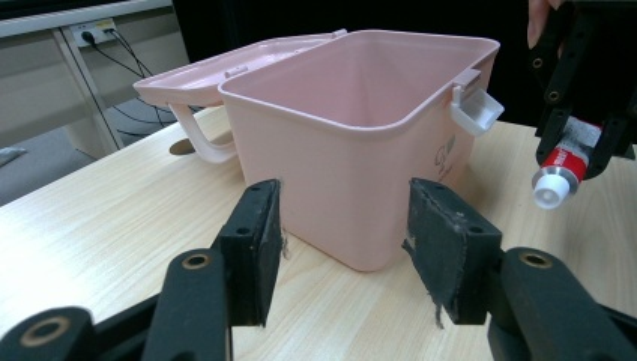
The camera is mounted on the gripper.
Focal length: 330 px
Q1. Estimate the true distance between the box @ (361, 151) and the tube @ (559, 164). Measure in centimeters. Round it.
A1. About 11 cm.

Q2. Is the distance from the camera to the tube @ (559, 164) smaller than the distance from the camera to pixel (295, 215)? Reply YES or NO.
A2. YES.

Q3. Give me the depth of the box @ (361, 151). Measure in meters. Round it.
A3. About 0.18 m.

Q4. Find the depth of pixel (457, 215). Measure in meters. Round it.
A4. About 0.08 m.

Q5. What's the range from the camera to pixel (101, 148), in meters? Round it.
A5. About 1.54 m.

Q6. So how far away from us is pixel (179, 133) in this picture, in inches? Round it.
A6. About 19 in.

